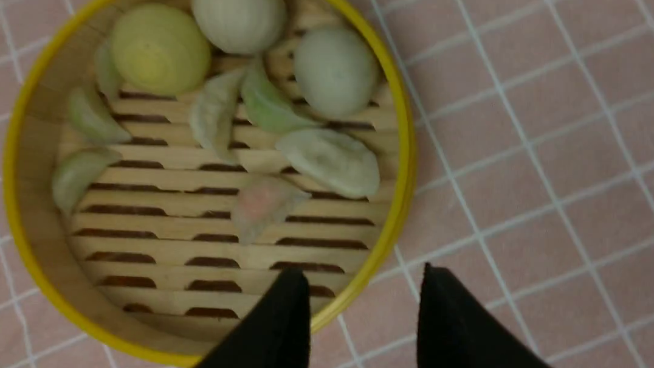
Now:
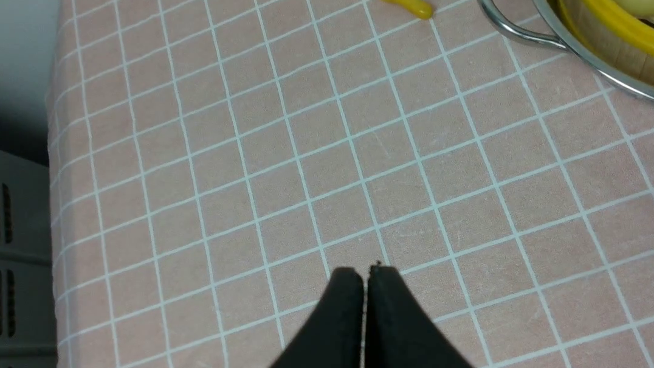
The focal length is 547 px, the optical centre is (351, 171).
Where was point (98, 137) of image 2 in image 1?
out of view
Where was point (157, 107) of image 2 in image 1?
out of view
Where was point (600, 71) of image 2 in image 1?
out of view
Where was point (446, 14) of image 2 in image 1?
out of view
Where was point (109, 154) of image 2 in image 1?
out of view
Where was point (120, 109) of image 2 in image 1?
out of view
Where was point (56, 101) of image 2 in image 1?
out of view
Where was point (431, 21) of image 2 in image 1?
out of view
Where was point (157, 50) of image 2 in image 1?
out of view
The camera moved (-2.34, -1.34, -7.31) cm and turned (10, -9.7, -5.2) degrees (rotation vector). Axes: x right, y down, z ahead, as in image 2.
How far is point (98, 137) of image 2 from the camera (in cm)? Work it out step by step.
Same point in image 1: out of view, so can't triangulate
Estimated depth ≈ 48.4 cm
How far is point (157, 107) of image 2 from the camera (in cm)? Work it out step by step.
Same point in image 1: out of view, so can't triangulate
Estimated depth ≈ 47.6 cm
